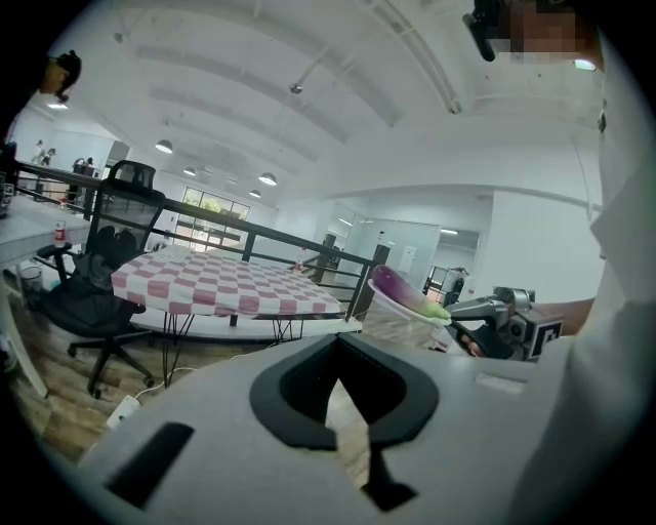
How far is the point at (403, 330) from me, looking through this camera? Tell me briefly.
About 2.63 m from the camera.
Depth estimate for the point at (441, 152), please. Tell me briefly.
I'd estimate 1.57 m.
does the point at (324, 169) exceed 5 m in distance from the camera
No.
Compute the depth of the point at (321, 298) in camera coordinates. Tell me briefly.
0.87 m or so.
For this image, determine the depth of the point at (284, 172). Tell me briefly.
Roughly 4.95 m.
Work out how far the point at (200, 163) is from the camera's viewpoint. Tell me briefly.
Looks like 4.03 m.
